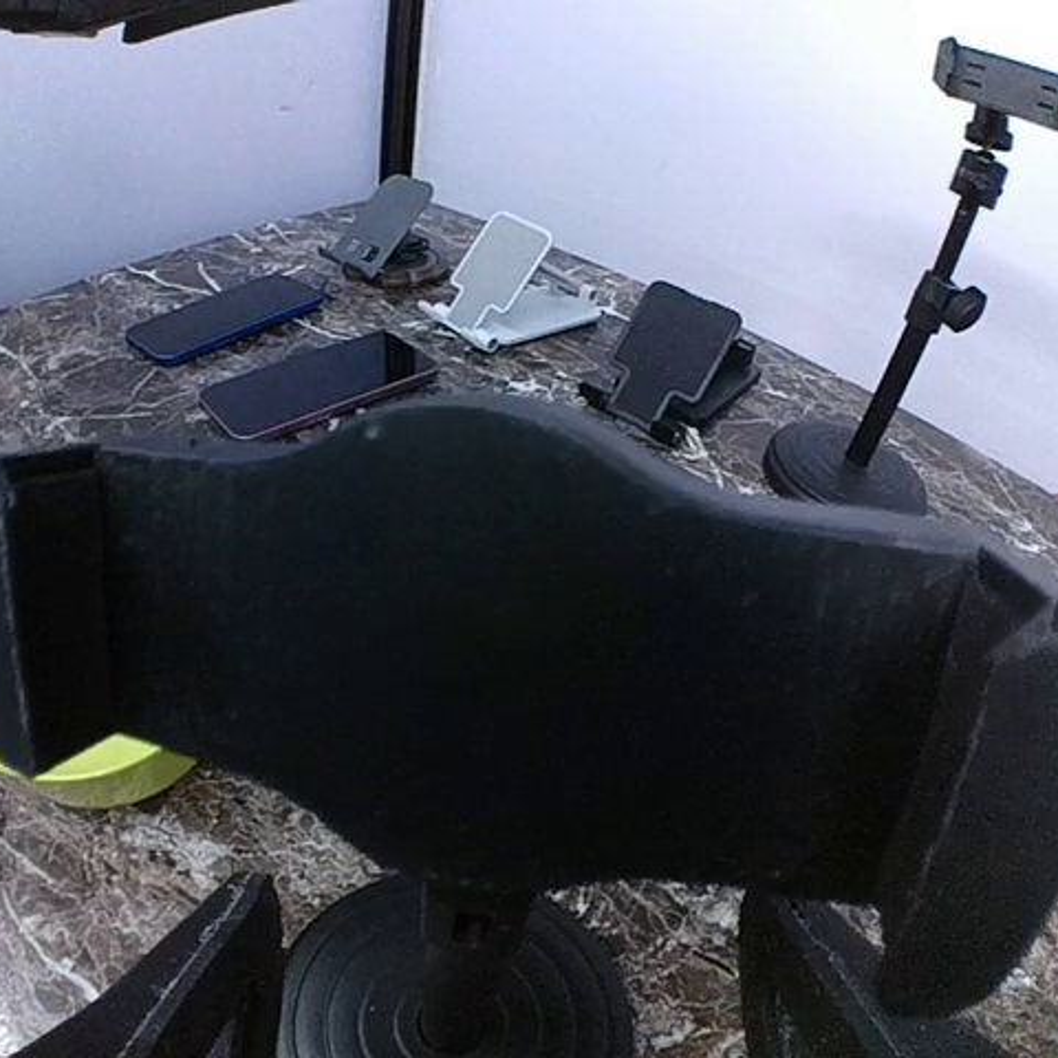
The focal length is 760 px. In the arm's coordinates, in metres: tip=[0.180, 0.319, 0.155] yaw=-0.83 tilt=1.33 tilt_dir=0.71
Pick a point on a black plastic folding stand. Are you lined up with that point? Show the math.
Black plastic folding stand: pixel (580, 666)
Going straight down, the gripper lands at: (511, 914)
Offset right in the picture ≈ -0.003 m
Offset up in the picture ≈ -0.009 m (measured in the arm's xy plane; from this camera angle, the point appears above the landing spot)
Picture right, in the arm's axes = (cos(yaw), sin(yaw)) = (cos(-0.83), sin(-0.83)) = (0.675, -0.738)
Picture up, in the arm's axes = (-sin(yaw), cos(yaw)) = (0.738, 0.675)
Move = offset right × picture right + offset up × picture up = -0.003 × (0.675, -0.738) + (-0.009) × (0.738, 0.675) = (-0.009, -0.004) m
Goal = tip + move = (0.180, 0.319) + (-0.009, -0.004) = (0.171, 0.315) m
Length of the move = √((-0.009)² + (-0.004)²) = 0.010 m
Lined up (within 0.02 m)? 0.010 < 0.02, so yes
